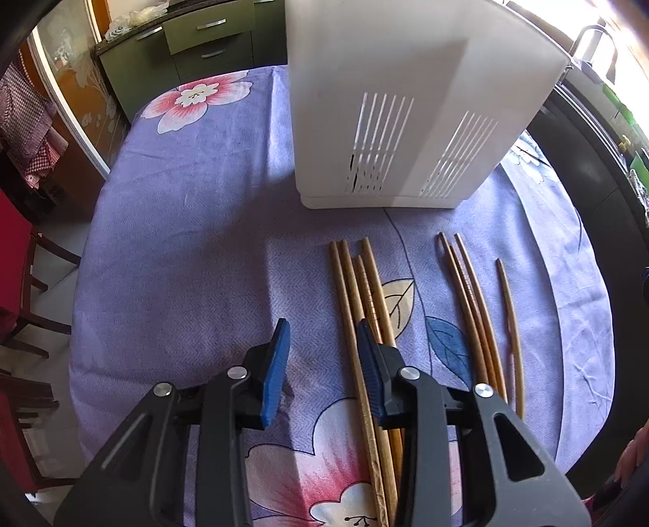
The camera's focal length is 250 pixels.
farther from viewpoint the white slotted utensil holder at (406, 101) vs the spot at pixel (480, 327) - the spot at pixel (480, 327)
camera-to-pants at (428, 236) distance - can't see any pants
camera range to the spot at pixel (222, 241) - 163 millimeters
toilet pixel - toilet not found
